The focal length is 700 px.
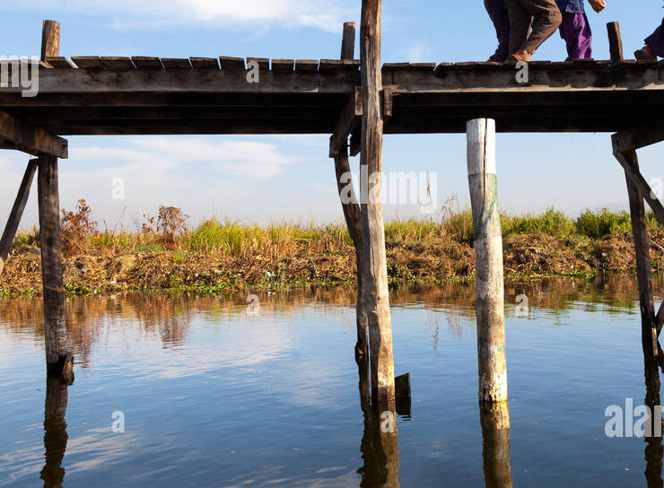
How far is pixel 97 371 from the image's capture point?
10084 mm

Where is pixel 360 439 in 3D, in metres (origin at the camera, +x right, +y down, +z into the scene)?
(0.28, 1.84, 6.61)

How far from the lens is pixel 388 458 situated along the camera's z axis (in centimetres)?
601

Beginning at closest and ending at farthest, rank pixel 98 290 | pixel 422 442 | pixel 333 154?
pixel 422 442, pixel 333 154, pixel 98 290

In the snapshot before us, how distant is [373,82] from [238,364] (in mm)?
4985

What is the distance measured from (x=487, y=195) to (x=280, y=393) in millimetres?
3540

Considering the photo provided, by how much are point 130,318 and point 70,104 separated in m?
8.50

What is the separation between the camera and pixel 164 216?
83.8 feet

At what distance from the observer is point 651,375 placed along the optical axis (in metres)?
8.51

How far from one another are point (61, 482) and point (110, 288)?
1564 cm

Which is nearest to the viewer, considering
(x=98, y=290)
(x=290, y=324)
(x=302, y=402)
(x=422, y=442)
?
(x=422, y=442)

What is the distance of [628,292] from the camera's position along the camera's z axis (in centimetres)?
1691

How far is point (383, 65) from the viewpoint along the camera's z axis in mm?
7035

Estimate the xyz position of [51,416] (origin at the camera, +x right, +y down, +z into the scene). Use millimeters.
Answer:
(-3017, 1868, 7875)

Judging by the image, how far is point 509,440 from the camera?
6.31m

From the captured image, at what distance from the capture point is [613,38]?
918cm

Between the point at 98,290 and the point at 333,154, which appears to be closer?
the point at 333,154

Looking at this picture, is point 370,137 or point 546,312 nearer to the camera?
point 370,137

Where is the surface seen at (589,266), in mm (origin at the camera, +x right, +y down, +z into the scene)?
(8645, 769, 22776)

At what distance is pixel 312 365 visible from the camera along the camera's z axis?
32.9 ft

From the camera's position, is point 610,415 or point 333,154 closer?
point 610,415

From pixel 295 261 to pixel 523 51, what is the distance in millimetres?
15910

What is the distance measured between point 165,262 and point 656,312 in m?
15.7
